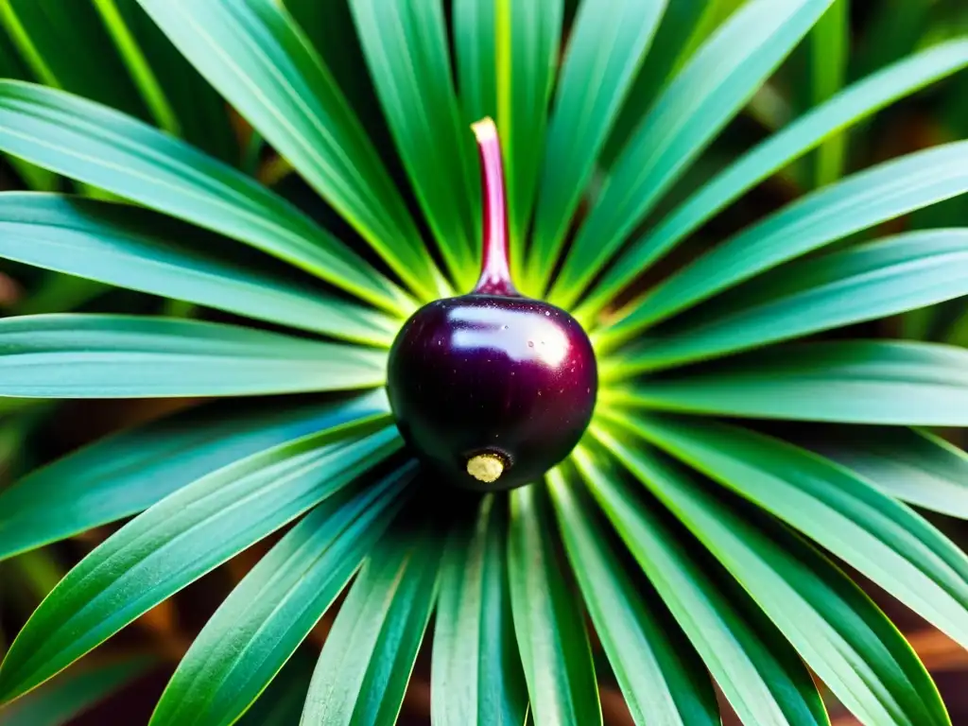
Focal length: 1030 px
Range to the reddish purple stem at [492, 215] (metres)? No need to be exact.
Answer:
0.07 m.
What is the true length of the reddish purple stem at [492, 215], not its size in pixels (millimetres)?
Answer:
12 mm.
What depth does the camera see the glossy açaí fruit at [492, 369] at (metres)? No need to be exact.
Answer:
0.06 m.
